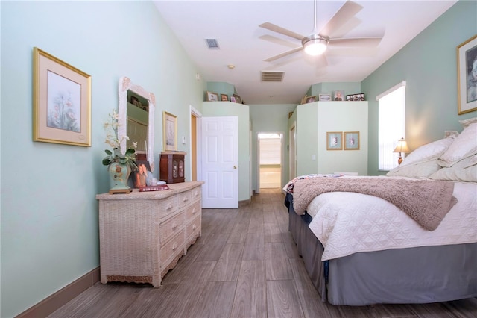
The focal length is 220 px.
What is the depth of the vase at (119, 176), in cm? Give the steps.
Endpoints: (118, 162), (118, 190)
True span ~ 22.5 cm
Span in pixels = 190 - 162 = 28 px
Depth = focal length * true span / span in pixels = 220 * 22.5 / 28 = 176.8 cm
